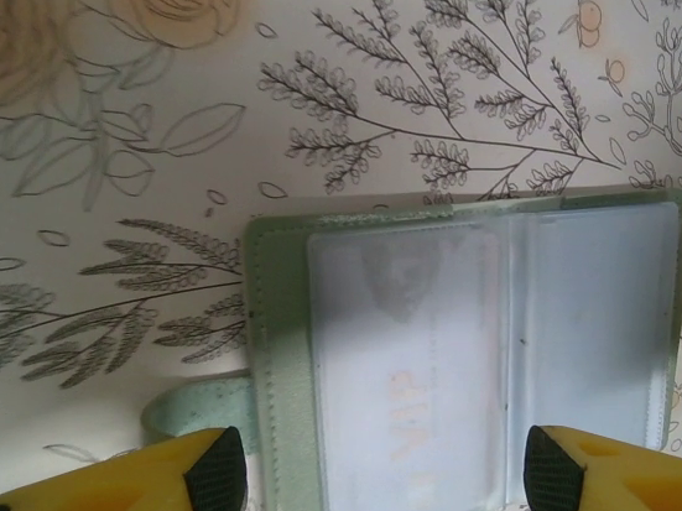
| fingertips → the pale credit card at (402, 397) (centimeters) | 4 |
